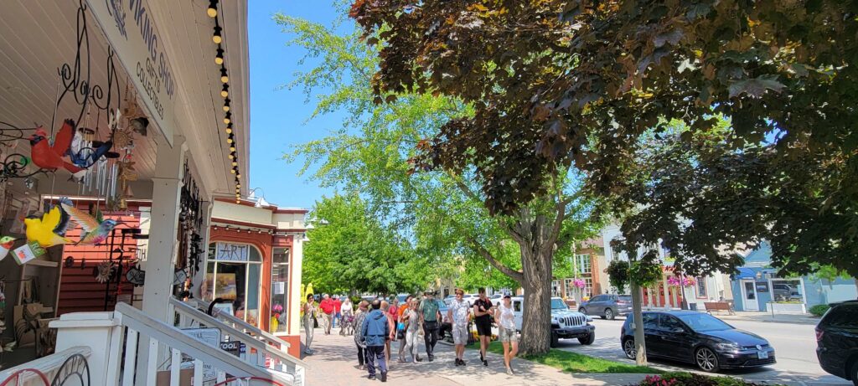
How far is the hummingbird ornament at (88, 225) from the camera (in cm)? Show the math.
Endpoints: (61, 207), (117, 222)
True size ≈ 37.9 cm
Size in the image = sqrt((117 - 61)^2 + (222 - 207)^2) = 58 px
Focal length ≈ 490 px
Depth = focal length * true size / size in the image = 490 * 37.9 / 58 = 320.2 cm
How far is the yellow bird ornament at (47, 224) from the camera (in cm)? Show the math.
Endpoints: (23, 221), (69, 221)
True size ≈ 24.6 cm
Size in the image = 69 - 23 = 46 px
Depth = focal length * true size / size in the image = 490 * 24.6 / 46 = 262.0 cm
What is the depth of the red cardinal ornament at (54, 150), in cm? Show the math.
Endpoints: (28, 139), (84, 169)
True size ≈ 35.3 cm
Size in the image = sqrt((84 - 28)^2 + (169 - 139)^2) = 64 px
Depth = focal length * true size / size in the image = 490 * 35.3 / 64 = 270.3 cm
